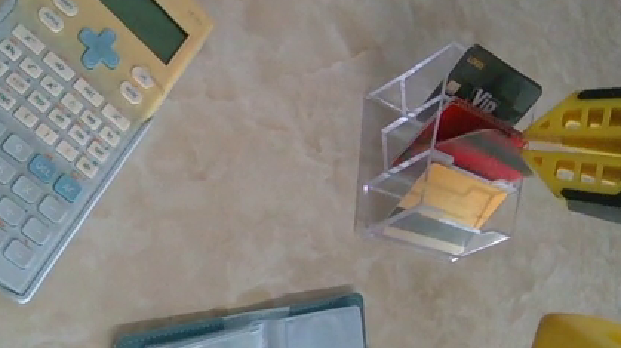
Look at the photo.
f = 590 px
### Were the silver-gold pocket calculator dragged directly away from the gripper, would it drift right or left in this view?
left

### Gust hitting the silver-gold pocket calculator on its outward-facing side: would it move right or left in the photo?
right

